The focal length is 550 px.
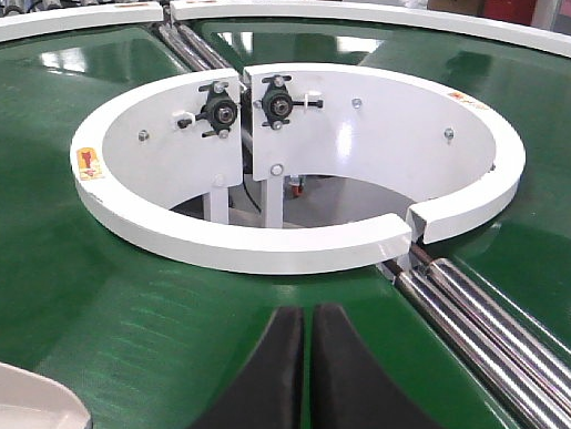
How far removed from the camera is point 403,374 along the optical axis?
47.9 centimetres

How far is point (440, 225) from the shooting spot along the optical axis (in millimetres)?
619

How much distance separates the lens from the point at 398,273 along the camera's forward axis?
1.994 feet

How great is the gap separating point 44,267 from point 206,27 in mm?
973

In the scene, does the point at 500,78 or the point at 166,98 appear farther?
the point at 500,78

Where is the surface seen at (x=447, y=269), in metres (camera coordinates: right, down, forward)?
(0.180, 0.062, 0.604)

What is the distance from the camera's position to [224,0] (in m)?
1.49

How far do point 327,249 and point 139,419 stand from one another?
0.24m

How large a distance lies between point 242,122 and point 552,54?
2.573ft

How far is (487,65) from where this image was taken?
1.21 metres

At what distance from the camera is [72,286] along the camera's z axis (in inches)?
22.32

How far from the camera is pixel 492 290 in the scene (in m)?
0.58

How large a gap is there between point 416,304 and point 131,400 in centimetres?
28.8

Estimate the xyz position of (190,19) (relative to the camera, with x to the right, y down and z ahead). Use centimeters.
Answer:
(-24.7, -50.9, 144.0)

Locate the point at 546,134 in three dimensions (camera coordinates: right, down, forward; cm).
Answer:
(44.1, -13.5, 91.7)

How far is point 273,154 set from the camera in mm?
1111

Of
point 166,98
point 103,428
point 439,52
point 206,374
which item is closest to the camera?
point 103,428

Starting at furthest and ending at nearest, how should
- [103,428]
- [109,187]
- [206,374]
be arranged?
1. [109,187]
2. [206,374]
3. [103,428]

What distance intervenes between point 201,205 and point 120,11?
58.2cm

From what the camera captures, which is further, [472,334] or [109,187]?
[109,187]

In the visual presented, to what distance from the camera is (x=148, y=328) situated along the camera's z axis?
520 mm

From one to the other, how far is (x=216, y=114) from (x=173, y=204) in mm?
178

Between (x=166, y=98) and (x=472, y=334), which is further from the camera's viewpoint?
(x=166, y=98)
